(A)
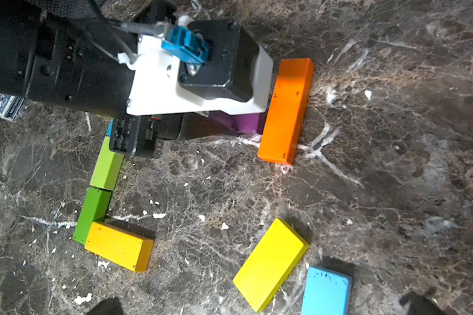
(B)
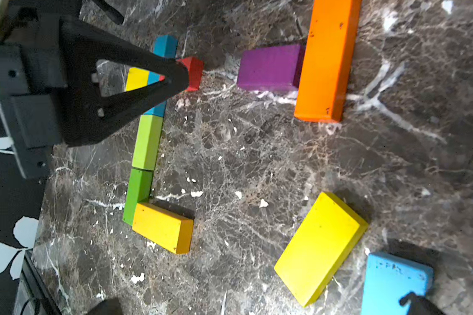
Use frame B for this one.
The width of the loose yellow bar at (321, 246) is 3.2 centimetres.
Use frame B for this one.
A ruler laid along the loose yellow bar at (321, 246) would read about 6.3 centimetres.
